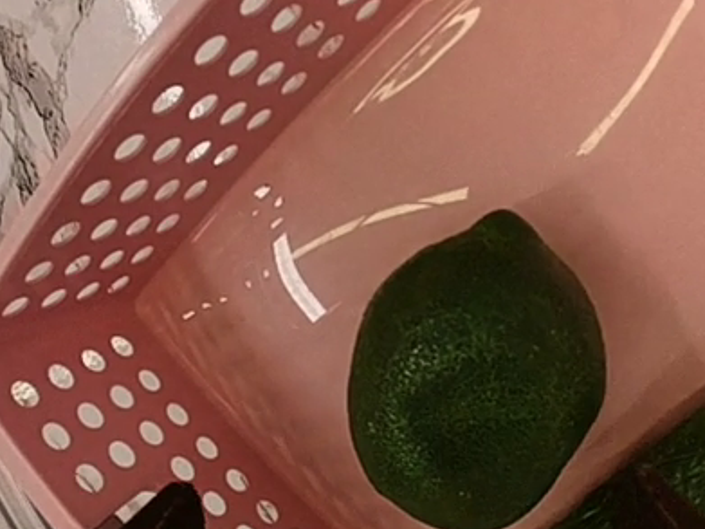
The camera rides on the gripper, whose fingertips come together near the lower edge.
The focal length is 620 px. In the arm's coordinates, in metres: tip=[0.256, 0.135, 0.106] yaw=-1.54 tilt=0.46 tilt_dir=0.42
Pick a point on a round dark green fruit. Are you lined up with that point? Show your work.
Round dark green fruit: at (475, 371)
Where the gripper would land: (434, 425)
Error right in the picture ≈ 0.008 m
Error up in the picture ≈ 0.013 m
Picture right, in the arm's axes = (cos(yaw), sin(yaw)) = (cos(-1.54), sin(-1.54)) = (0.031, -1.000)
Picture up, in the arm's axes = (-sin(yaw), cos(yaw)) = (1.000, 0.031)
Move = error right × picture right + error up × picture up = 0.008 × (0.031, -1.000) + 0.013 × (1.000, 0.031) = (0.013, -0.008) m
Target = tip + move = (0.256, 0.135) + (0.013, -0.008) = (0.269, 0.127) m
Length of the move = √(0.013² + (-0.008)²) = 0.015 m
Lined up (within 0.02 m)? 0.015 < 0.02, so yes
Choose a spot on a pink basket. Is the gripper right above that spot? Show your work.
Pink basket: at (197, 134)
Where the gripper would land: (434, 425)
Error right in the picture ≈ -0.063 m
Error up in the picture ≈ 0.067 m
Picture right, in the arm's axes = (cos(yaw), sin(yaw)) = (cos(-1.54), sin(-1.54)) = (0.031, -1.000)
Picture up, in the arm's axes = (-sin(yaw), cos(yaw)) = (1.000, 0.031)
Move = error right × picture right + error up × picture up = -0.063 × (0.031, -1.000) + 0.067 × (1.000, 0.031) = (0.065, 0.065) m
Target = tip + move = (0.256, 0.135) + (0.065, 0.065) = (0.321, 0.200) m
Length of the move = √(0.065² + 0.065²) = 0.092 m
Lined up (within 0.02 m)? 0.092 ≥ 0.02, so no
